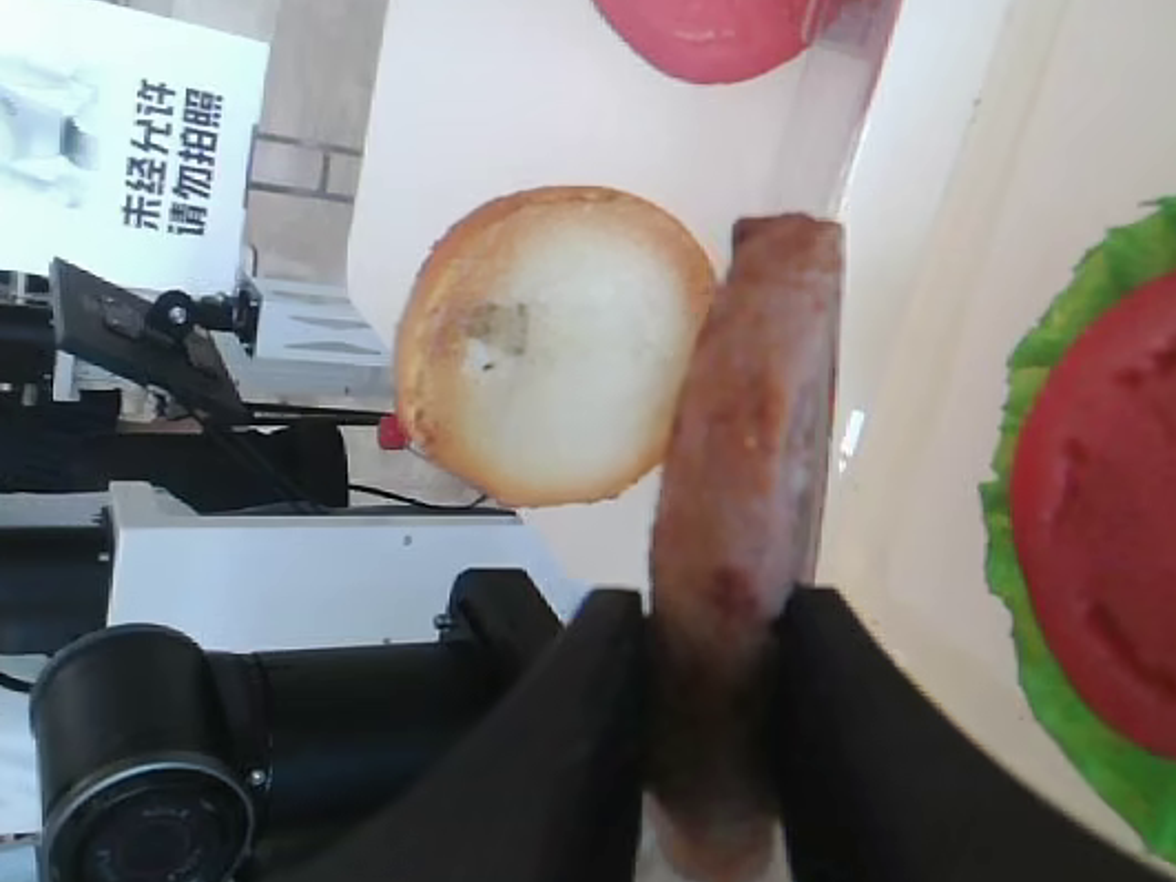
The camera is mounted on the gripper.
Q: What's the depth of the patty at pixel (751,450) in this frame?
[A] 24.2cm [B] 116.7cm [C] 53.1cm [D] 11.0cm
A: D
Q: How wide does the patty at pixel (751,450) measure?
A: 1.7cm
